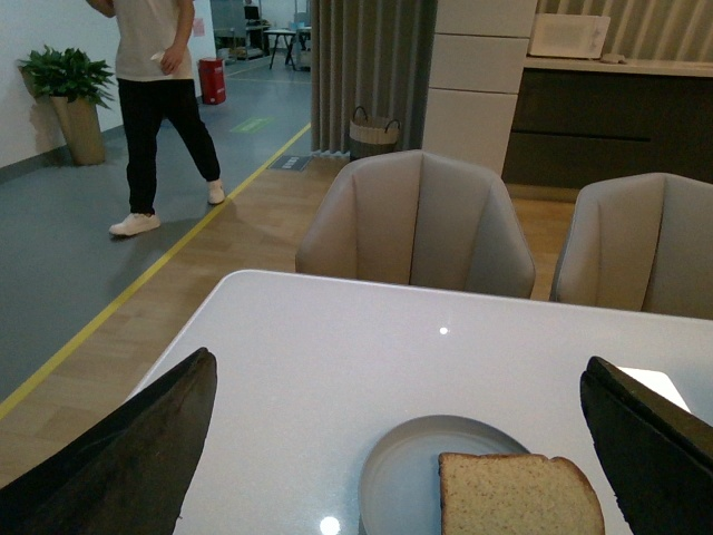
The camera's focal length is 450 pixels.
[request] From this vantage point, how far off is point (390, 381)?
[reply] 60.0 cm
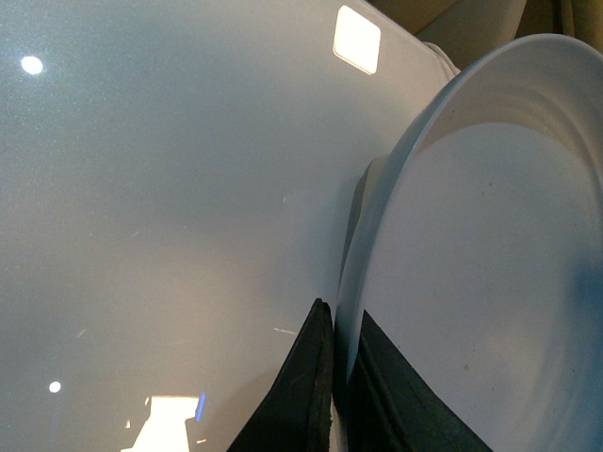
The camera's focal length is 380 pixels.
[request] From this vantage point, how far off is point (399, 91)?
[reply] 54.7 cm
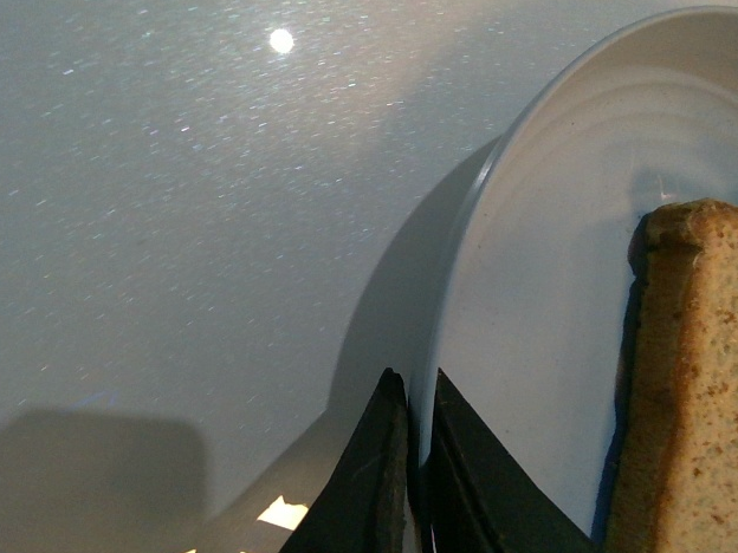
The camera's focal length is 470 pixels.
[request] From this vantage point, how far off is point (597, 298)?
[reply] 12.6 cm
